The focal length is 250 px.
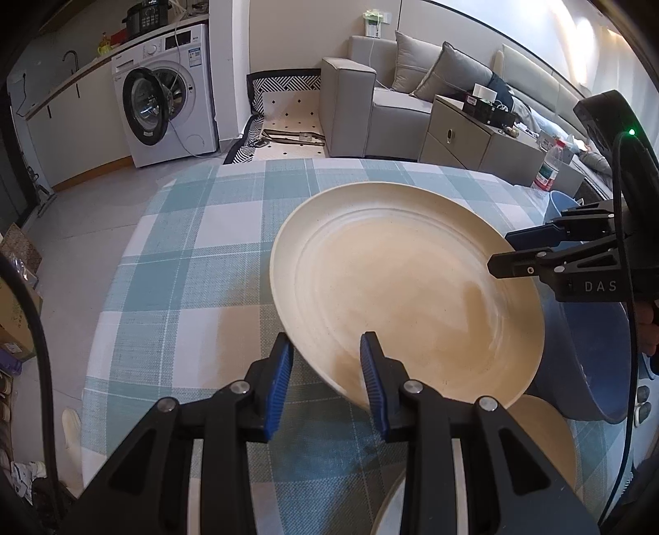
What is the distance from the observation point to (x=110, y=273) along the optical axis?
2.463 ft

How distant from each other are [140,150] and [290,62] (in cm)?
118.1

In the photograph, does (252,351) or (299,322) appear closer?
(299,322)

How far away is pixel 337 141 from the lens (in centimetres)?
117.2

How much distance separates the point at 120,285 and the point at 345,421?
260mm

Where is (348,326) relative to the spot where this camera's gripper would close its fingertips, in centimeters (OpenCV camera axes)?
(1.3, -0.3, 1.6)

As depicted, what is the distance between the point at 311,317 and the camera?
0.141 meters

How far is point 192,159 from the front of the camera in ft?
4.198

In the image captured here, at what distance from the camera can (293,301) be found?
14.1 centimetres

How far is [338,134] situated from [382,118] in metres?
0.241

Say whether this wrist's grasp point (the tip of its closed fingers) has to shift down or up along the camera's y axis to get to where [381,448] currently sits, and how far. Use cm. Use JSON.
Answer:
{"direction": "down", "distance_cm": 8.9}

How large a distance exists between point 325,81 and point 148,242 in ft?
4.893

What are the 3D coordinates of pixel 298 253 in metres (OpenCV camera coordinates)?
(-0.019, -0.013, 0.164)

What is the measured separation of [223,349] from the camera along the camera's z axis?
0.183 m

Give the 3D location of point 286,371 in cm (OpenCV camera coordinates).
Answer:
(-1.7, 4.1, 10.0)

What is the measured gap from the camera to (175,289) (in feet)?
0.700

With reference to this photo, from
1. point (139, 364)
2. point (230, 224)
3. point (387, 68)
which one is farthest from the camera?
point (387, 68)

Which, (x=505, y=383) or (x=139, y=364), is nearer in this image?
(x=505, y=383)

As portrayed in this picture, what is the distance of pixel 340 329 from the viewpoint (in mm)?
144

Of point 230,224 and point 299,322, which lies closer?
point 299,322

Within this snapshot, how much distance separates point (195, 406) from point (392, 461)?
0.144 metres

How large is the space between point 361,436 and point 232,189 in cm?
32.1

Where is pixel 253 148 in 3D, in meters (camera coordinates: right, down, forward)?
(-0.439, -0.740, 1.327)

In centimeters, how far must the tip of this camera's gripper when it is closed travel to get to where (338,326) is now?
1.6

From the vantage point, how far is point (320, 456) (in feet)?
0.458

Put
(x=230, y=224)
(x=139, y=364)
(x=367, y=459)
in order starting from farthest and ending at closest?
(x=230, y=224)
(x=139, y=364)
(x=367, y=459)

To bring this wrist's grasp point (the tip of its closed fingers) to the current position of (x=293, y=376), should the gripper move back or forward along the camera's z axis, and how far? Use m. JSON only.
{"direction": "forward", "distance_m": 0.045}
